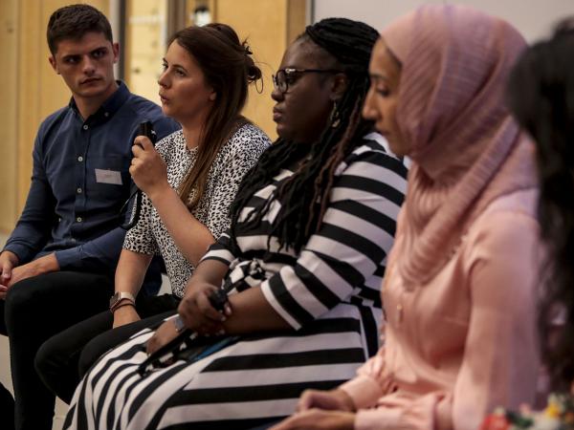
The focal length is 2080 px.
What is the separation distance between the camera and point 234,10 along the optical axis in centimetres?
1377

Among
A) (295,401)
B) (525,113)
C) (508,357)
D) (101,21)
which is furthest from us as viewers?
(101,21)

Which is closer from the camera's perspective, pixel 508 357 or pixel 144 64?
pixel 508 357

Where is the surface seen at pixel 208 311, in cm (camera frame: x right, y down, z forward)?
(-18, 22, 472)

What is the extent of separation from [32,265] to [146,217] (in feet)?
1.94

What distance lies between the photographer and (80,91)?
7023 millimetres

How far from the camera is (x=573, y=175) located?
8.23ft

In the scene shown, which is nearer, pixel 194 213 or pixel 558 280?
pixel 558 280

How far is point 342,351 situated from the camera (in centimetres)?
468

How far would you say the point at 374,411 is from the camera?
356 centimetres

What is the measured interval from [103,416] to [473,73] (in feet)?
5.56

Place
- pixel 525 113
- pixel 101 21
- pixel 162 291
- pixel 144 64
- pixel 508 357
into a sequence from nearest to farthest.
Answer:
pixel 525 113 → pixel 508 357 → pixel 101 21 → pixel 162 291 → pixel 144 64

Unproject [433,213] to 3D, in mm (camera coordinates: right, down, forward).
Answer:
(255, -2, 3607)

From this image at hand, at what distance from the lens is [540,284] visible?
115 inches

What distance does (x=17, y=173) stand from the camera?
19742 mm

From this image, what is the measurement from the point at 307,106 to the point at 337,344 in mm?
607

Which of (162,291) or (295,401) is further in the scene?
(162,291)

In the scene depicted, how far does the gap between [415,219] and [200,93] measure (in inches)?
97.6

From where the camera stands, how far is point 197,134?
20.2 feet

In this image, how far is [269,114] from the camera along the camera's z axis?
1247 cm

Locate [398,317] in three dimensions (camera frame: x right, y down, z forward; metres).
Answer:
(0.20, 0.18, 3.71)

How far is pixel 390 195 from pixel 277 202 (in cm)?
41

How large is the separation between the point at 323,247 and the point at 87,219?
2.58 m
